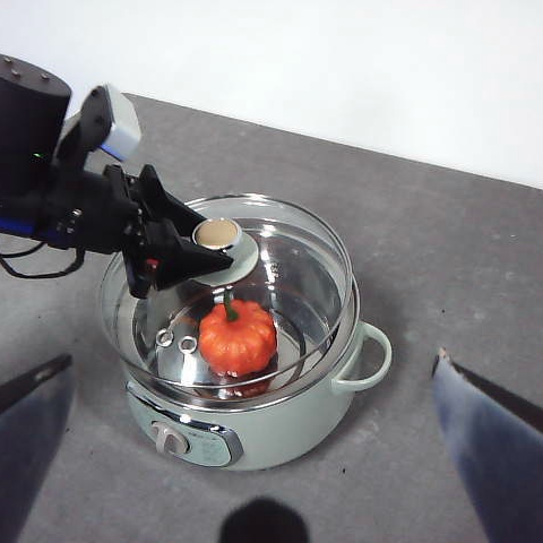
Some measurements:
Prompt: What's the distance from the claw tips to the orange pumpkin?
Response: 0.377 meters

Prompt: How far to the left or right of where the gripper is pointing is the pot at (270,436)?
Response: 0.014 meters right

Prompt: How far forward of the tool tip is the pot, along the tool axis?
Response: 0.248 meters

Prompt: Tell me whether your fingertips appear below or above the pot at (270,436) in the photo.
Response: above

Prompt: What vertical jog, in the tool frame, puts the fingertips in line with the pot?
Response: 0.225 meters down

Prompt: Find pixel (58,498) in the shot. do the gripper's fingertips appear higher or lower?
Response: higher

